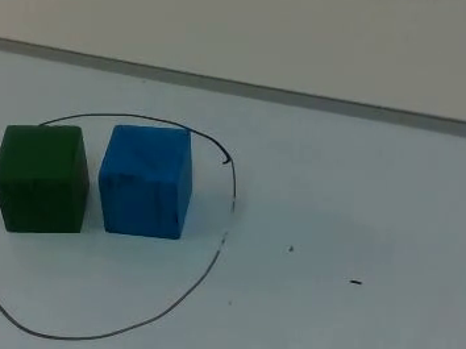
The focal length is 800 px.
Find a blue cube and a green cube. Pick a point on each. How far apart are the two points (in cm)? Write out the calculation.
Blue cube: at (145, 178), depth ≈ 46.8 cm
Green cube: at (40, 177), depth ≈ 47.5 cm
Gap in the image plane ≈ 6.2 cm
Depth gap = 47.5 - 46.8 = 0.7 cm
Total distance = sqrt(gap in the image plane^2 + depth gap^2) = sqrt(6.2^2 + 0.7^2) = 6.2 cm
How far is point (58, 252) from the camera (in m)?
0.503
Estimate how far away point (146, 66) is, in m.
0.631
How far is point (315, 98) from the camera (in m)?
0.595
